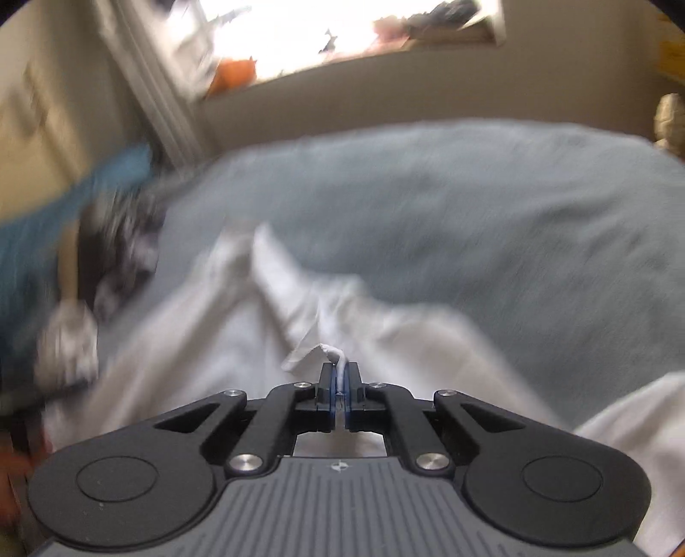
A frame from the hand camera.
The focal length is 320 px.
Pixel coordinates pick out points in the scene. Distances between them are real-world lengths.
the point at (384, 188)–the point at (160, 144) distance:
120.5 cm
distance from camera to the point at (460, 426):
7.0 cm
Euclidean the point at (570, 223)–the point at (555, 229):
2.8 cm
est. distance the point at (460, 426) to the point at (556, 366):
18.5 cm
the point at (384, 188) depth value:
41.2 cm
